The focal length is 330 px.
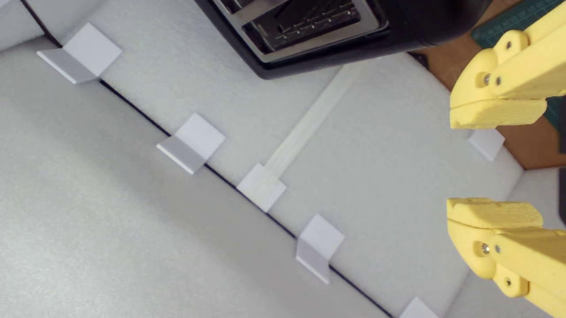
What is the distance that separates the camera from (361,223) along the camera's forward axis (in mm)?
643

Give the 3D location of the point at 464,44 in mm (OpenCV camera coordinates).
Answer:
(354, -223, 622)

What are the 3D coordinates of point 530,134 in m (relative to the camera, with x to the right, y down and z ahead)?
(0.524, -0.062, 0.678)

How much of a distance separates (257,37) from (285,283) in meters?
0.38

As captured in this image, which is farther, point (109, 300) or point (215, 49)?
point (215, 49)

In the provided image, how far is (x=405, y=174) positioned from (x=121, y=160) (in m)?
0.53

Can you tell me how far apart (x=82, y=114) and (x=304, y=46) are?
1.089 feet

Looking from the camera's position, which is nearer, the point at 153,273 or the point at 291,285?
the point at 153,273

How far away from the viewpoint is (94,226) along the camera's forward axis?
0.40 meters

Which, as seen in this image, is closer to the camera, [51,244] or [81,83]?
[51,244]

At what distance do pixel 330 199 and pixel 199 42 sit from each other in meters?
0.38

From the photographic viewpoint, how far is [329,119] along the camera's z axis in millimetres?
655

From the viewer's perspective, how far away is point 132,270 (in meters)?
0.39

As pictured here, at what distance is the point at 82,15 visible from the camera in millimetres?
557

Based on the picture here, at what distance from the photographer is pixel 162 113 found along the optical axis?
1.897 feet

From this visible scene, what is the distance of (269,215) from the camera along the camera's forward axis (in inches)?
23.81

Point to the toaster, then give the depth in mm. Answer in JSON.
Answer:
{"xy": [336, 48], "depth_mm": 420}

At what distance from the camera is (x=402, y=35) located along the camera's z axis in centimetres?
32.7
